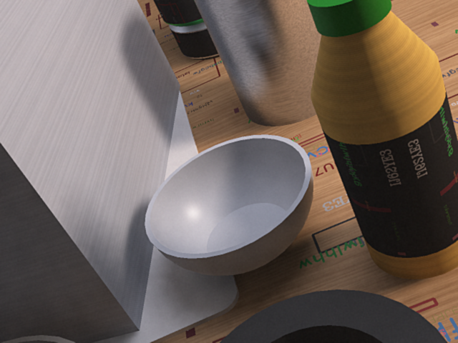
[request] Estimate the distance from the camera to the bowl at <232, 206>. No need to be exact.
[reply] 0.39 m.
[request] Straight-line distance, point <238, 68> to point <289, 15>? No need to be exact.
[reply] 0.05 m.
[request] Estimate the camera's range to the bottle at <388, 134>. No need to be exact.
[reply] 0.26 m.
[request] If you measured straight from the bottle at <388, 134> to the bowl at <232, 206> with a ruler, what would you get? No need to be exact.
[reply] 0.15 m.
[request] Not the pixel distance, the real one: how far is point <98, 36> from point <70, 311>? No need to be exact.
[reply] 0.17 m.
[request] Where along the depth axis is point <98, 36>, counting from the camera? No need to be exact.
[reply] 0.41 m.
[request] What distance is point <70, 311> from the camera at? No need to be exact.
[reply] 0.34 m.
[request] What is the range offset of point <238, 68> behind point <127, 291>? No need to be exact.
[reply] 0.09 m.
